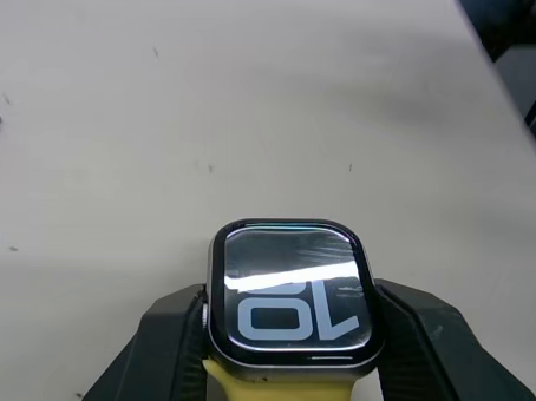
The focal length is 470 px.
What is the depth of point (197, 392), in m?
0.082
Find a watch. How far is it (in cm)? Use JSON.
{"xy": [295, 328], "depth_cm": 8.9}
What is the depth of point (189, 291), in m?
0.099
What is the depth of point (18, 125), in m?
0.157
